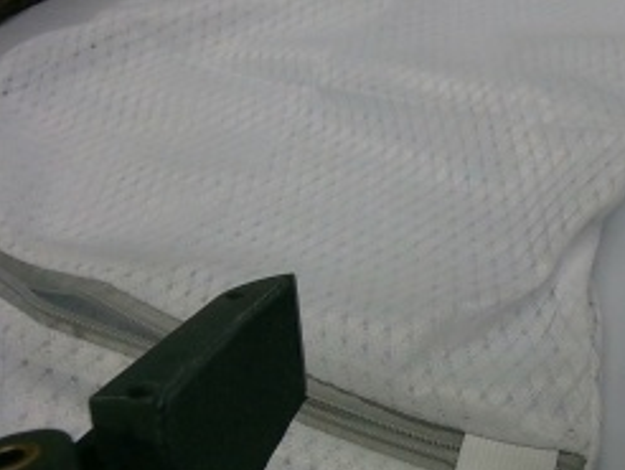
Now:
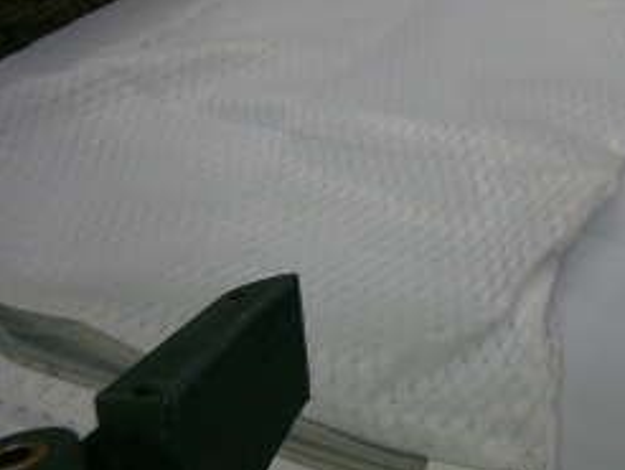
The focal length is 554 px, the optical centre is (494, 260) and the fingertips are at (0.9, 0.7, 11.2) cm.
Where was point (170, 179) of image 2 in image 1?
[194, 137]
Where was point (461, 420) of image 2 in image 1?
[499, 393]
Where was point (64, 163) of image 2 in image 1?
[87, 119]
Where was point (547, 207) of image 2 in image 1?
[590, 169]
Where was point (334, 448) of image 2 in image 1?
[367, 419]
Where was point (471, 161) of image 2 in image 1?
[509, 120]
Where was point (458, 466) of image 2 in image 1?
[497, 441]
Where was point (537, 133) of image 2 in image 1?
[578, 91]
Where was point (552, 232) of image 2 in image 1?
[596, 196]
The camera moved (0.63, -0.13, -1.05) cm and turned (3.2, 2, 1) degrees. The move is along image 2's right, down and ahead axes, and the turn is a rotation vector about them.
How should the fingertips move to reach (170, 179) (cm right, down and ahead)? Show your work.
Match in image 1: (194, 137)
Lens distortion: small
Without the rotation = (194, 137) rotated by (-3.2, -2, -1) degrees = (170, 172)
Shift in y = 172 - 179 = -7 px, too small to triangulate
Depth by eye: about 22.4 cm
Right of the camera = (x - centre x) * depth / focal length = (170 - 494) * 22.4 / 554 = -13.1 cm
Down from the camera = (y - centre y) * depth / focal length = (179 - 260) * 22.4 / 554 = -3.3 cm
From the fingertips = (right, down, depth) - fingertips = (-13.1, -3.3, 22.4) - (0.9, 0.7, 11.2) = (-14.0, -4.0, 11.2) cm
Would closing now pinch that exact spot? no
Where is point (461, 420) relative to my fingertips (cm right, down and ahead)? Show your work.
Match in image 1: (499, 393)
Lens distortion: small
Without the rotation = (499, 393) rotated by (-3.2, -2, -1) degrees = (482, 426)
Shift in x = 482 - 461 = 21 px
Pixels from centre = 482 - 494 = -12 px
Depth = (focal length * move right - pixels from centre * move ahead) / shift = (554 * 0.63 - (-12) * (-1.05)) / 21 = (349.02 - 12.6) / 21 = 336.42 / 21 = 16.0 cm
Right of the camera = (x - centre x) * depth / focal length = (461 - 494) * 16.0 / 554 = -1.0 cm
Down from the camera = (y - centre y) * depth / focal length = (420 - 260) * 16.0 / 554 = 4.6 cm
From the fingertips = (right, down, depth) - fingertips = (-1.0, 4.6, 16.0) - (0.9, 0.7, 11.2) = (-1.9, 3.9, 4.8) cm
Would closing now pinch that exact spot? no
